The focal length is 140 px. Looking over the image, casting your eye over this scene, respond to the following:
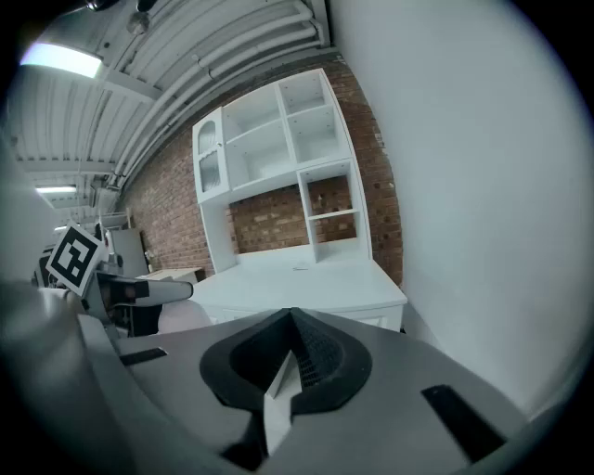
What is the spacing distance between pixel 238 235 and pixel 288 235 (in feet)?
1.461

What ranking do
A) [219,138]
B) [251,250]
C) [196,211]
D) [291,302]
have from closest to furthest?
[291,302] < [219,138] < [251,250] < [196,211]

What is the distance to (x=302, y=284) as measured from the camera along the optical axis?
544 mm

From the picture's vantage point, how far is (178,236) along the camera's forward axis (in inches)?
54.36

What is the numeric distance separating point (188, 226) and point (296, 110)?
151.1 cm

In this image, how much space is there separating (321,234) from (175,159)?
6.284ft

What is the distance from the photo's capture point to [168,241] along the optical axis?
1457 mm

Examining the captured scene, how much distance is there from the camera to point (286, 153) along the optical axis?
0.891m

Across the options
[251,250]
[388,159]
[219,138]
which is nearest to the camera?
[219,138]

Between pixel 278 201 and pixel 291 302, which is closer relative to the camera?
pixel 291 302

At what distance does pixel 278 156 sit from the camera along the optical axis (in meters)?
0.906

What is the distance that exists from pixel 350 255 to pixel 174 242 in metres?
1.929

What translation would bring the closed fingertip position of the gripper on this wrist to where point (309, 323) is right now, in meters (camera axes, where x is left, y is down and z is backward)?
(-0.015, 0.000, 0.028)

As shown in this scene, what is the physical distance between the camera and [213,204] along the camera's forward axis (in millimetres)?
939

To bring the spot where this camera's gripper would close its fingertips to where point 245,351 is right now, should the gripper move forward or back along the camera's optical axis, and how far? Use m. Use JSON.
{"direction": "back", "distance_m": 0.050}

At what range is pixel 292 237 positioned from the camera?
1.044m

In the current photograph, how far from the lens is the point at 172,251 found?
1.461 metres

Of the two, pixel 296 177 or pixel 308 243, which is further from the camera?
pixel 308 243

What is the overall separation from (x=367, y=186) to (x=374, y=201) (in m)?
0.113

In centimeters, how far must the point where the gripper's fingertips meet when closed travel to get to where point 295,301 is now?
35.8

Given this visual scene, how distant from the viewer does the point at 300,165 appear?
25.91 inches

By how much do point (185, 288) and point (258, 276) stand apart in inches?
23.70

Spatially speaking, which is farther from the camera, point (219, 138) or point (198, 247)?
point (198, 247)

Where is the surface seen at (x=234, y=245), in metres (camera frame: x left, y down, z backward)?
(0.555, 0.071, -1.183)

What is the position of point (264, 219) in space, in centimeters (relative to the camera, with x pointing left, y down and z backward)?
(25.0, -14.1, -107.6)

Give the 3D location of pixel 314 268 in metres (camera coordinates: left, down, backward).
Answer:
(-0.087, 0.157, -0.692)

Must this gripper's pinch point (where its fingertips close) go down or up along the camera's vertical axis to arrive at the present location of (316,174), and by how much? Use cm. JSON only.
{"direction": "up", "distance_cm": 40.6}
